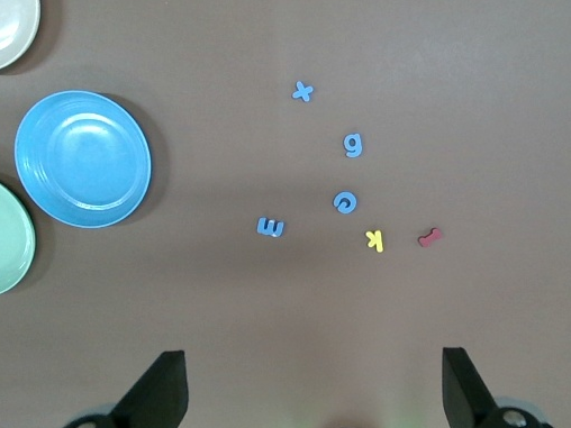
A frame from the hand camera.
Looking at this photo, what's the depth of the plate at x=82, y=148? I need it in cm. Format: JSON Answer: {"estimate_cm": 63.3}
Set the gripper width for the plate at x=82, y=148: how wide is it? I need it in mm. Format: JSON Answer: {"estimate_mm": 190}
